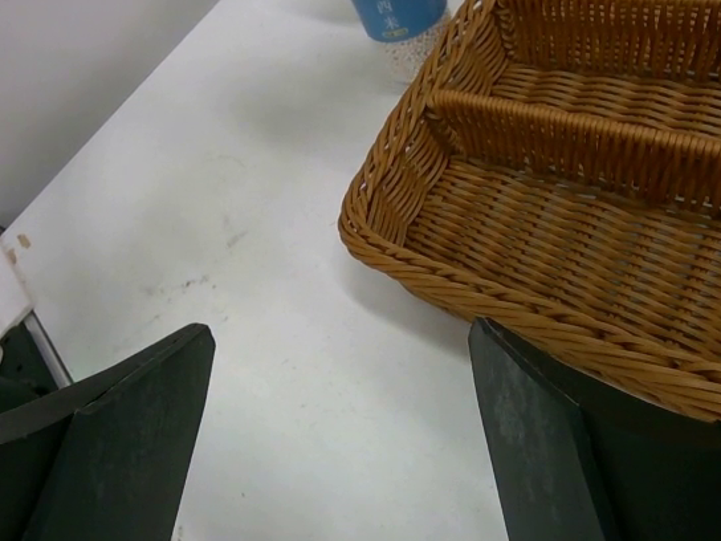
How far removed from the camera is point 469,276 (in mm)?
233

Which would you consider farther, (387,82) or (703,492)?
(387,82)

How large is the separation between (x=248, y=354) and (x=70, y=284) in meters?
0.217

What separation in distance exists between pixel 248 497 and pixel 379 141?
0.701 ft

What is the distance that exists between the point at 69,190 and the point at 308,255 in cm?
31.8

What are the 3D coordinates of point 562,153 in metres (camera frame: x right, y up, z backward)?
(0.106, 0.061, -0.272)

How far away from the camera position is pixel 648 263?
25.6 cm

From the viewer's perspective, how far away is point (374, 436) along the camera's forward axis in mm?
282

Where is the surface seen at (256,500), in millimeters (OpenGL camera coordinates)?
(-58, -129, -292)

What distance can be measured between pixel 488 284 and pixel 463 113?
10.9 centimetres

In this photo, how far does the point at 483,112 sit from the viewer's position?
274 millimetres

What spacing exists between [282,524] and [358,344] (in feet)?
0.348

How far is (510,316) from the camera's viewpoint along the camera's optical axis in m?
0.219

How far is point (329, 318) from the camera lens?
32.8 cm

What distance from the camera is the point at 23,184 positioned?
590 millimetres

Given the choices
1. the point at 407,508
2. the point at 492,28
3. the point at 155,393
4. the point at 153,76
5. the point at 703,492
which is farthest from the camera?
the point at 153,76

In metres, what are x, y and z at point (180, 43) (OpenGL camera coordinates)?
(-0.199, 0.252, -0.570)

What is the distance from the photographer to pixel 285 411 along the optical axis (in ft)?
1.020

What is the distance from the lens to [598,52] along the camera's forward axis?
0.307 meters

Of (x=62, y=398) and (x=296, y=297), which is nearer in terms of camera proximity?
(x=62, y=398)

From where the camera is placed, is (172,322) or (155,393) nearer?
(155,393)

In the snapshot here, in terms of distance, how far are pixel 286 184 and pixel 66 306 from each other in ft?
0.726

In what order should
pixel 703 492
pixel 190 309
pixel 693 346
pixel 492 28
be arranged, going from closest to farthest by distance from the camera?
pixel 703 492
pixel 693 346
pixel 492 28
pixel 190 309
